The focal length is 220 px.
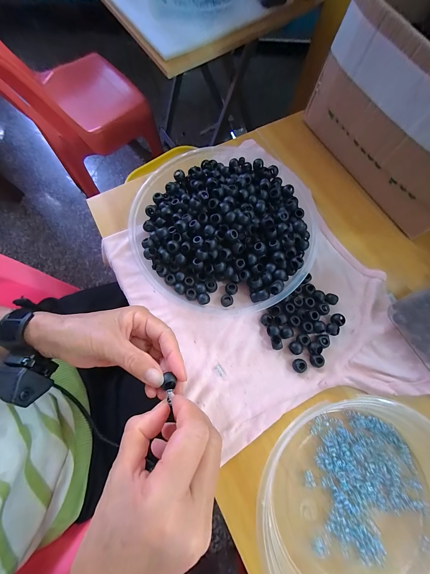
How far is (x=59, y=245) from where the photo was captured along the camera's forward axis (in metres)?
0.880

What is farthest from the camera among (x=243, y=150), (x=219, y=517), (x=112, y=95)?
(x=112, y=95)

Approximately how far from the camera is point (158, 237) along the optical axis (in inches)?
11.22

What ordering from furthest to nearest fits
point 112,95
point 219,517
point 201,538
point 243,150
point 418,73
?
point 112,95 > point 219,517 > point 243,150 > point 418,73 > point 201,538

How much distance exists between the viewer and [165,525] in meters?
0.114

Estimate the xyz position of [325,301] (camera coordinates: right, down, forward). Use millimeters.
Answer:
(140, 18, 279)

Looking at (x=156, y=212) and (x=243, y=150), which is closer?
(x=156, y=212)

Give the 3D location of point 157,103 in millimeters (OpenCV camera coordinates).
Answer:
(-237, -752, 909)

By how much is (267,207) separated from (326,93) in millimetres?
189

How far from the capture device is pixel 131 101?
79.4 cm

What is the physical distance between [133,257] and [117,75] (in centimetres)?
79.4

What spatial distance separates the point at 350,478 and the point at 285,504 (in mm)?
72

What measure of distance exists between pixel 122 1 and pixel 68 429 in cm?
79.0

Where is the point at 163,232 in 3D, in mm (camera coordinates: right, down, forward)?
(-65, -68, 277)

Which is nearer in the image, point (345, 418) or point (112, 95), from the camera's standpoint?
point (345, 418)

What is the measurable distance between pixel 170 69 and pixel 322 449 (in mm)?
653

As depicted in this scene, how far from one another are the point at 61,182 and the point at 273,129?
96.0 cm

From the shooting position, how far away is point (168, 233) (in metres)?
0.284

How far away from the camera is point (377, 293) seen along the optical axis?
28.5 cm

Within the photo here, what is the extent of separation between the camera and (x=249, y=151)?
1.190ft

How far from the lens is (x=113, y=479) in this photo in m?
0.147

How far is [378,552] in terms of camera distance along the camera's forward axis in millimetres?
210

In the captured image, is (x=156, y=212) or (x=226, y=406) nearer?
(x=226, y=406)
